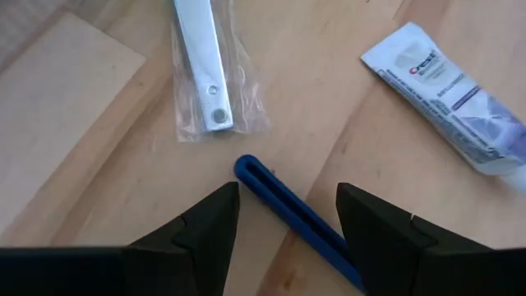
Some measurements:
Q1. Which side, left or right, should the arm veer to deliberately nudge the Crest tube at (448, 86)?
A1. Right

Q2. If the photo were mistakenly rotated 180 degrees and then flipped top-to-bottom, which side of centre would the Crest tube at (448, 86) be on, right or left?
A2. Left

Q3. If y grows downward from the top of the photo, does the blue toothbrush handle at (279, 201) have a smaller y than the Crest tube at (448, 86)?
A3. No

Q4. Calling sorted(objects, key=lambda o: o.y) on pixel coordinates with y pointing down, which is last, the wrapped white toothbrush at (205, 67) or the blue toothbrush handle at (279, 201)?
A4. The blue toothbrush handle

